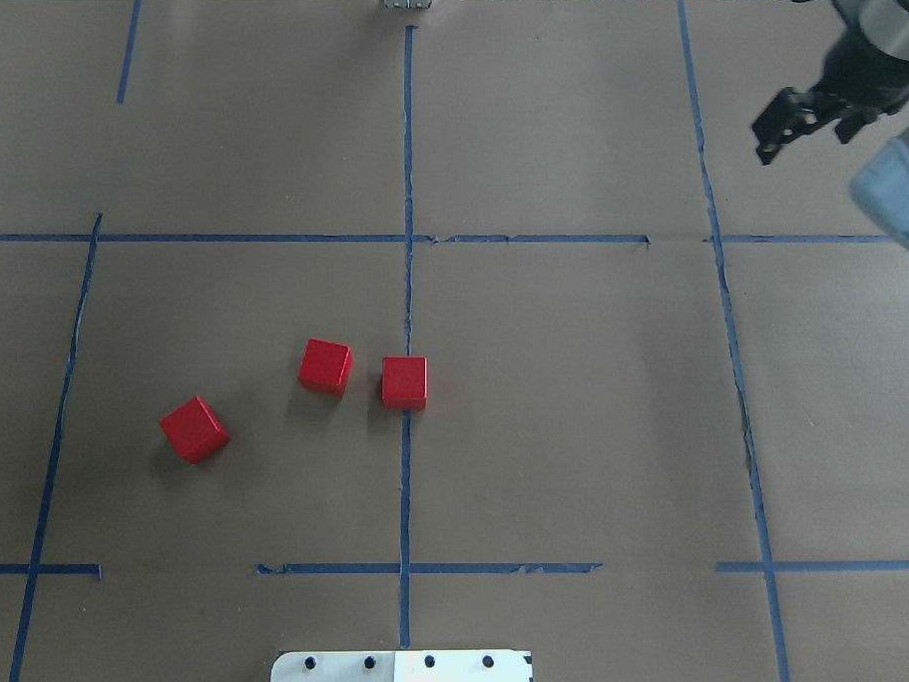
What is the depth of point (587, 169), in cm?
93.7
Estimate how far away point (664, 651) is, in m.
0.73
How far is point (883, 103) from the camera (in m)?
0.60
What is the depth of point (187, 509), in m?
0.78
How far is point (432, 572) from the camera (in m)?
0.76
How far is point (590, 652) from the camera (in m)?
0.73
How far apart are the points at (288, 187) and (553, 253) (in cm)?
35.9
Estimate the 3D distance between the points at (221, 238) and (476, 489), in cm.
45.0
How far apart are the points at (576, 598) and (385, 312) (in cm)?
39.0
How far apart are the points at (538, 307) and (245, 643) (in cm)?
50.1
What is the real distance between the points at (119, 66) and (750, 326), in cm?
91.9
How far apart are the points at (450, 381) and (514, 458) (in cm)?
11.6
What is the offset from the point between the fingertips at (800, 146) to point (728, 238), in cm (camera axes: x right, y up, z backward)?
-0.1, -7.6, -17.0
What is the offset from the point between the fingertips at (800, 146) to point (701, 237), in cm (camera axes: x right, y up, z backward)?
-3.5, -7.4, -17.1
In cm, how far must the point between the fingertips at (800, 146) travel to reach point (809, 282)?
22.5
